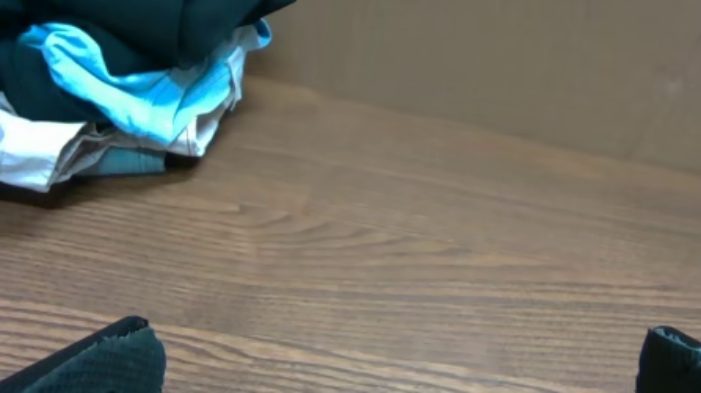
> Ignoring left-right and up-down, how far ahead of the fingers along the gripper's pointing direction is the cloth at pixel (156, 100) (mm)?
260 mm.
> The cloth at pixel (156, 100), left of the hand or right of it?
Left.
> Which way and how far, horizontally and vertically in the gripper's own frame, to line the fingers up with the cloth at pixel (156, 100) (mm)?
167 mm to the left, then 41 mm down.
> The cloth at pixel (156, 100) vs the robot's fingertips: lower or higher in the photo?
Higher.
